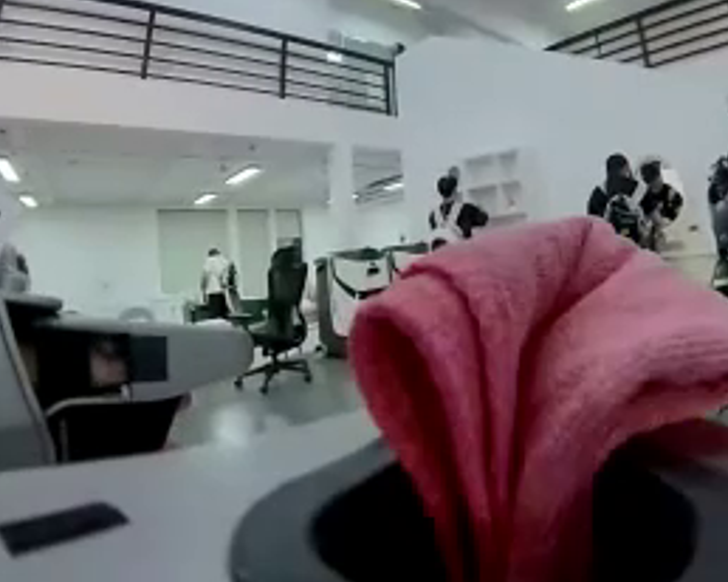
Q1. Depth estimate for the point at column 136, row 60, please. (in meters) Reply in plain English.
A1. The depth is 3.80 m.

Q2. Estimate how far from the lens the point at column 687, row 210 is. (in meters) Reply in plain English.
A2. 2.68 m, roughly.

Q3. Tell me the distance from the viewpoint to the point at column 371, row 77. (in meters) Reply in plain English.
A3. Looks like 4.95 m.

